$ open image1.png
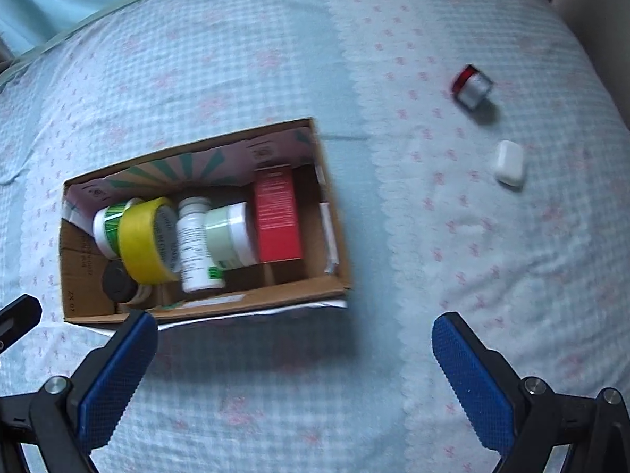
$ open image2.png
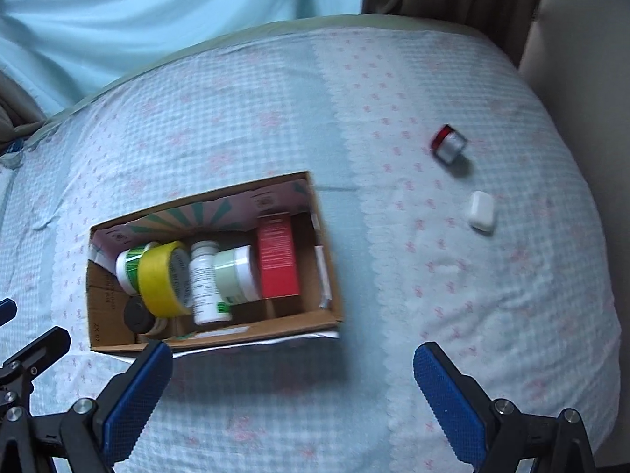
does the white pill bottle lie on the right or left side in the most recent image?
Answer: left
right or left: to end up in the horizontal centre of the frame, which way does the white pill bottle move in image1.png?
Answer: right
